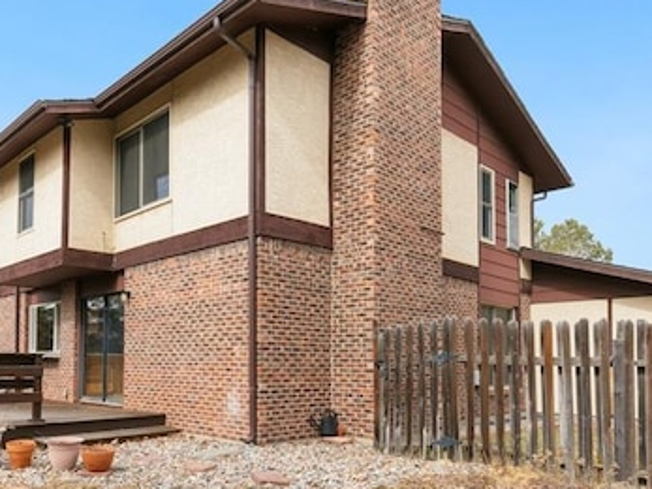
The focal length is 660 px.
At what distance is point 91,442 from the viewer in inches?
365

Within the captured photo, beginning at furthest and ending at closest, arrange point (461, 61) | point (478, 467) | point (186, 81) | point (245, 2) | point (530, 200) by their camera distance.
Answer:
point (530, 200) → point (461, 61) → point (186, 81) → point (245, 2) → point (478, 467)

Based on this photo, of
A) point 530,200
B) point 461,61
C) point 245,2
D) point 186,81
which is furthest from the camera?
point 530,200

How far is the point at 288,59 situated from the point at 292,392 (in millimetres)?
5168

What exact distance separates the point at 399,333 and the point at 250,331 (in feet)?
6.88

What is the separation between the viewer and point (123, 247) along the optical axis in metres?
12.2

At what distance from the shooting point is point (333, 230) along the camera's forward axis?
426 inches

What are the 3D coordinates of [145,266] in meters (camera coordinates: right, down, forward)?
(-3.25, 0.39, 11.58)

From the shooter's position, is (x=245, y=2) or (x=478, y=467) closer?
(x=478, y=467)

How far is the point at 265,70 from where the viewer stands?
10048 millimetres

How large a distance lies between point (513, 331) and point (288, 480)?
322 cm

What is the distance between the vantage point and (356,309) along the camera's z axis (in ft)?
33.7

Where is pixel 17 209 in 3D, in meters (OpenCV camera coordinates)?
(-7.00, -0.80, 14.40)

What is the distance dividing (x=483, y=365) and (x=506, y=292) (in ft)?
26.3

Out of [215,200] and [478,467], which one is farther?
[215,200]

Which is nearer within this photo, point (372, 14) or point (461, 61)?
point (372, 14)

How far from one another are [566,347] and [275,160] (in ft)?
16.0

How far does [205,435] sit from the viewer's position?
9.91m

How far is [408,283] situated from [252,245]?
2.94 metres

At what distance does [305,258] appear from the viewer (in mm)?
10357

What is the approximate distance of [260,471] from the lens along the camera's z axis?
750cm

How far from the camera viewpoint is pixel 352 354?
33.4 feet

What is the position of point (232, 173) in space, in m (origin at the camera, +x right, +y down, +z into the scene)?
(-1.47, -1.09, 10.16)
